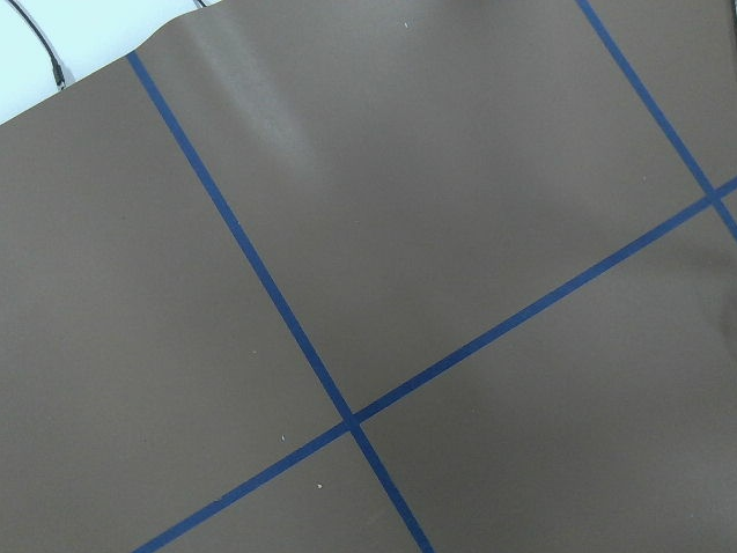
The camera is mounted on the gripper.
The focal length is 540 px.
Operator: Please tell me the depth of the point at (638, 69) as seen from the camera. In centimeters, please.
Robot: 52
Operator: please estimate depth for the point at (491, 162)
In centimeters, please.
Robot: 51
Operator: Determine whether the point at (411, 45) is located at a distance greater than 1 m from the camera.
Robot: no
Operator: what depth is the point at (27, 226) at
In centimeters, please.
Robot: 49
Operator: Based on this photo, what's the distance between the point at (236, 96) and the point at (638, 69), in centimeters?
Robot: 38
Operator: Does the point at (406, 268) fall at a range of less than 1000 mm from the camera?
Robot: yes
